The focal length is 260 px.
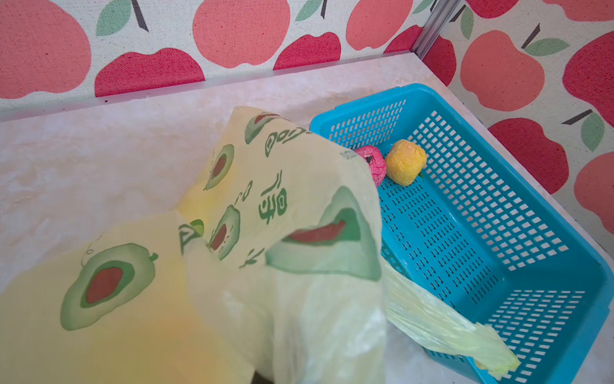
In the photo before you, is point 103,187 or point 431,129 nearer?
point 103,187

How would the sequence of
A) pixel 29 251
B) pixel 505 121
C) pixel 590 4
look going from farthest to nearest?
pixel 505 121, pixel 590 4, pixel 29 251

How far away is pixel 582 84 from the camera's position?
550mm

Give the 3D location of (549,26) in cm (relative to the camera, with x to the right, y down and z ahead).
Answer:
(47.8, -31.0, 55.8)

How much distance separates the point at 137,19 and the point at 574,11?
2.520ft

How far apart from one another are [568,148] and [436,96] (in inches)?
14.08

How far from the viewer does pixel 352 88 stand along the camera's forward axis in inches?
22.94

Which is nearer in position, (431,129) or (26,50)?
(26,50)

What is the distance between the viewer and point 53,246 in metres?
0.28

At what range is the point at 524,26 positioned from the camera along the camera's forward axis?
1.933 ft

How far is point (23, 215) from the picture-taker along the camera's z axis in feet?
0.94

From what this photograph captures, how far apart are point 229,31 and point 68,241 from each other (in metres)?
0.39

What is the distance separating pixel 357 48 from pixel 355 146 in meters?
0.34

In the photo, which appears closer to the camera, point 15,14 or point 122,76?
point 15,14

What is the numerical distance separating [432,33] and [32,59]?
0.85 meters

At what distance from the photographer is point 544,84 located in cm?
59.4

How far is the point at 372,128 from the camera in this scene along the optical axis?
0.45m

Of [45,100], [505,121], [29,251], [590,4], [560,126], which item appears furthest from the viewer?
[505,121]

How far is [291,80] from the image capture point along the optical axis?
1.767 ft

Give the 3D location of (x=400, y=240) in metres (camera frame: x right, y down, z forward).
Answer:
(0.141, 0.068, 0.425)

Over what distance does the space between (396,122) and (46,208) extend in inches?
21.08

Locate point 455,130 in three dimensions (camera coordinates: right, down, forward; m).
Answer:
(0.239, -0.095, 0.450)

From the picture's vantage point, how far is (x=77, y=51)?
0.35 metres
